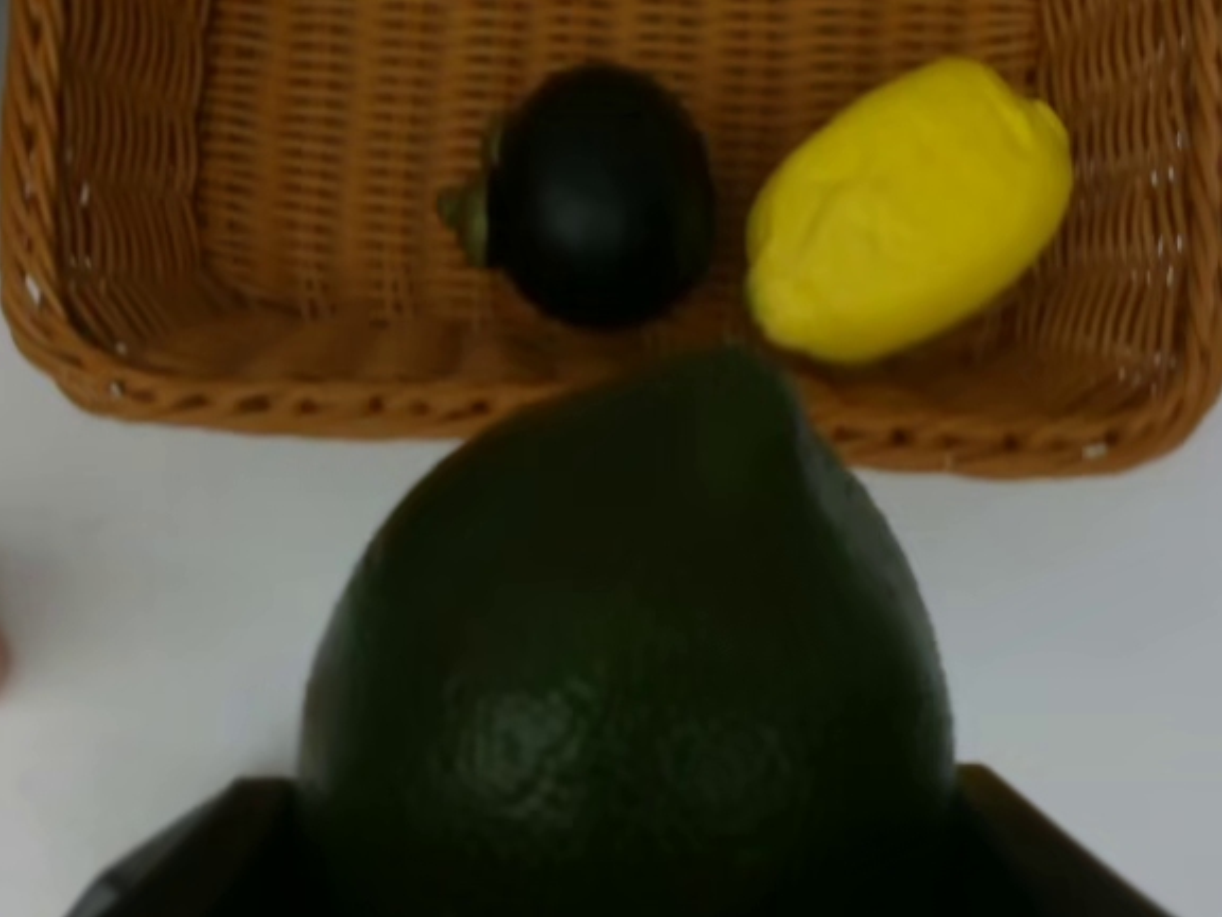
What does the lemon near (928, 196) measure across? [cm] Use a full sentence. Width-wise, the lemon near (928, 196) comes in at 5.8 centimeters.
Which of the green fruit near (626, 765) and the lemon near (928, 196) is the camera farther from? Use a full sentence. Of the two, the green fruit near (626, 765) and the lemon near (928, 196), the farther is the lemon.
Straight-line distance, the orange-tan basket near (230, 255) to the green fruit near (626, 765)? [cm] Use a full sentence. The distance from the orange-tan basket near (230, 255) to the green fruit near (626, 765) is 30.5 centimeters.
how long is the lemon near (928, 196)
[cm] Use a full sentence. The longest side of the lemon near (928, 196) is approximately 8.8 centimeters.
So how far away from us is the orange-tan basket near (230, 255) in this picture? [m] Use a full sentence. The orange-tan basket near (230, 255) appears at a camera distance of 0.361 meters.
